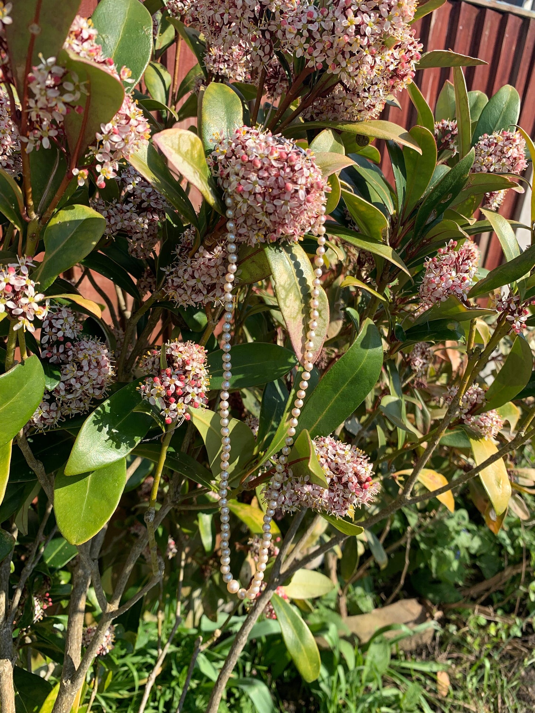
For the yellow-green leaf at (492, 473), the width is 0.021 m.
A gripper closing on the pink flower cluster at (73, 370) needs an opening of about 0.057 m.
Between the glossy dark green leaf at (344, 383) and the yellow-green leaf at (492, 473), the one more in the foreground is the glossy dark green leaf.
The green leaf at (362, 130) lies at roughly 0.417 m from the camera.
Measured across, the glossy dark green leaf at (344, 383) comes to 0.026 m.
